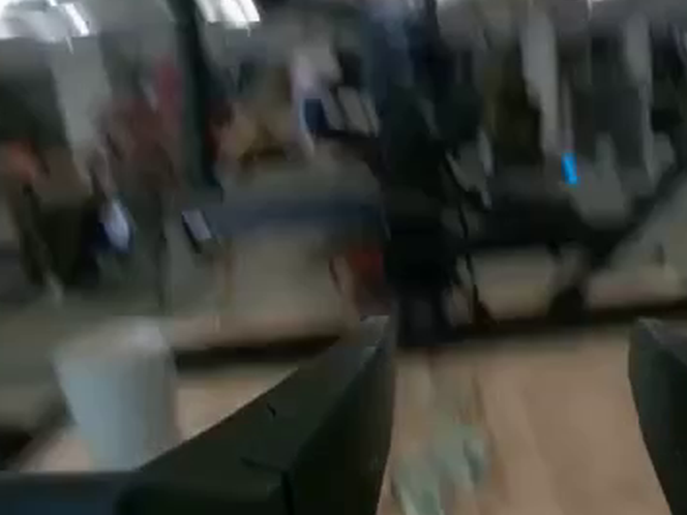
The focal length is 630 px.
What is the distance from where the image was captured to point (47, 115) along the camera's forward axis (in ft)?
10.365

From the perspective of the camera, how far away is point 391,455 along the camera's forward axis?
50.3 cm

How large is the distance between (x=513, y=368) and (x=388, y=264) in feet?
0.575

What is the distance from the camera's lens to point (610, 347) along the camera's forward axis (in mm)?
613

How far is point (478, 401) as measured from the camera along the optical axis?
0.558 m

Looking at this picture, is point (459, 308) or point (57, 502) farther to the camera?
point (459, 308)

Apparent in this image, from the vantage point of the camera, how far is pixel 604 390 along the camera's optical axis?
537 millimetres

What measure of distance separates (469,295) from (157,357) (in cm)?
34.2

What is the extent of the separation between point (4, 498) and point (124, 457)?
55.0 cm

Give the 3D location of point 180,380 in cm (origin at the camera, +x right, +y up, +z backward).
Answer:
(-16.4, -12.8, -70.0)

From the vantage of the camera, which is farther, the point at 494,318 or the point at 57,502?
the point at 494,318

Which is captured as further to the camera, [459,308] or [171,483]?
[459,308]

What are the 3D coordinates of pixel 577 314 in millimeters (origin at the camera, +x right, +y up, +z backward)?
(270, -66, -690)

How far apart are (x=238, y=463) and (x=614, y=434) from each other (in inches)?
18.95

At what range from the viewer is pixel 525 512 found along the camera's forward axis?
0.411 m

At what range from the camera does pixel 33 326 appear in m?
3.458

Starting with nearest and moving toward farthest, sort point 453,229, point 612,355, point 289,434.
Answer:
point 289,434
point 612,355
point 453,229

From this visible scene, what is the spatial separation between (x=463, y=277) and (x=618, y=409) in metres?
0.252

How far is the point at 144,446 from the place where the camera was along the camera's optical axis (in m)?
0.549

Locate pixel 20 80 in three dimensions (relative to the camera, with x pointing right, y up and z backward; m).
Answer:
(-1.445, 0.815, -3.132)

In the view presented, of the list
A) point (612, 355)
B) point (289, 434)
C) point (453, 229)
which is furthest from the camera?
point (453, 229)

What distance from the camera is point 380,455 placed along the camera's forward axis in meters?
0.093

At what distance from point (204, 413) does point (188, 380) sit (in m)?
0.080
